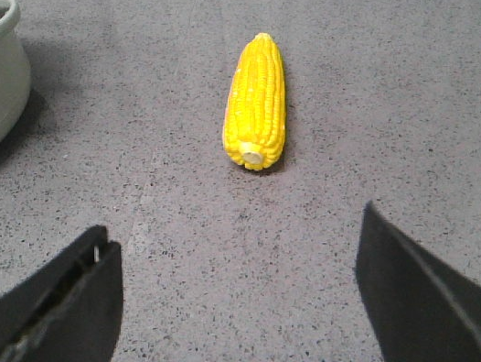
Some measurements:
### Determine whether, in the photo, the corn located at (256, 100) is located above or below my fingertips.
above

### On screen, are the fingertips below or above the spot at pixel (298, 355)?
above

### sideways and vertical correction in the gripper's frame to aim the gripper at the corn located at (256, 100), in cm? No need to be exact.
right 2 centimeters; down 4 centimeters

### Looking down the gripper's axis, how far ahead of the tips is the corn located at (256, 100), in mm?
261 millimeters

